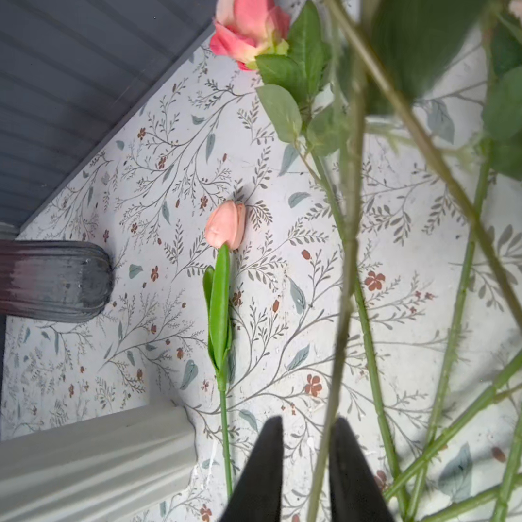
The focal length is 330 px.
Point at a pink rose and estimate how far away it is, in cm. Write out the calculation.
Position in the image: (251, 23)
Opposite edges: (215, 17), (289, 24)
Size in the image = sqrt((289 - 215)**2 + (24 - 17)**2) = 74 px
Physical size ~ 6.6 cm
Distance = focal length * physical size / size in the image = 330 * 6.6 / 74 = 29.4 cm
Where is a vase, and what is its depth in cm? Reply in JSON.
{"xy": [47, 280], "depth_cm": 38.2}
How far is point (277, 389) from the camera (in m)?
0.271
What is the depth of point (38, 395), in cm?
52.8
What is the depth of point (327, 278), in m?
0.259
